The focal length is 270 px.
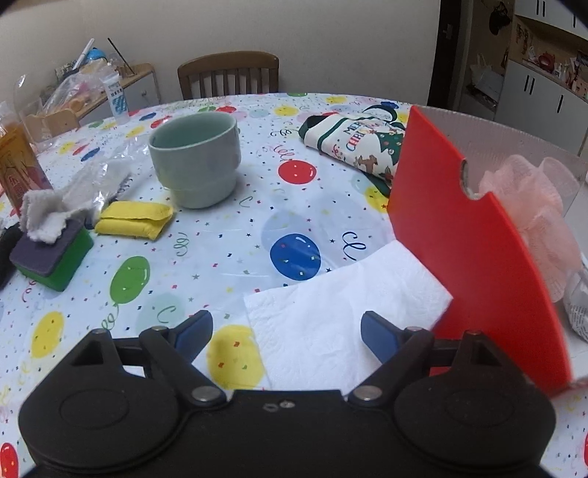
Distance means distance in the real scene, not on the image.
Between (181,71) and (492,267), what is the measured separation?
127.5cm

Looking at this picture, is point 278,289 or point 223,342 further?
point 278,289

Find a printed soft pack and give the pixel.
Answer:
(579, 302)

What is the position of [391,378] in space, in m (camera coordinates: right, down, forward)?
(0.027, 0.033, 0.062)

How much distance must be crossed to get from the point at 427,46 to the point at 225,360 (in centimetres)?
139.5

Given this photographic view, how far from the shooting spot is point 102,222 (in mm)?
235

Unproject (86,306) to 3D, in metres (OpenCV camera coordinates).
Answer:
(-0.175, 0.048, 0.186)

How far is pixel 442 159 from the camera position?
0.457 ft

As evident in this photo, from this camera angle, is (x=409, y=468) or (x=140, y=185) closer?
(x=409, y=468)

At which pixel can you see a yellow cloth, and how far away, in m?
[132,219], 0.232 m

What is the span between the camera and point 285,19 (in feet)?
2.721

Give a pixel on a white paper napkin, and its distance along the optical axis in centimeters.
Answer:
[342,313], 18.1 centimeters

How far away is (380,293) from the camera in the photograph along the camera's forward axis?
184mm

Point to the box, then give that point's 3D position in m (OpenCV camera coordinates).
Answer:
[474, 265], at (0.090, 0.007, 0.110)

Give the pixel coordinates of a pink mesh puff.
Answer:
(540, 221)

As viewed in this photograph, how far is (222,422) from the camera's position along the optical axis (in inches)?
1.85

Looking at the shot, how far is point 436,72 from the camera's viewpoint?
2.130 metres

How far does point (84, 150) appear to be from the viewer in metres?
0.412

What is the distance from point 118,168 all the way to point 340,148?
0.839 feet

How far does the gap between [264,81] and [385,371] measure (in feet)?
3.959

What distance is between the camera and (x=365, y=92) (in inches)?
42.39

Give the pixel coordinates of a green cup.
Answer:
[199,158]

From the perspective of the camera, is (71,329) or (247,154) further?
(247,154)
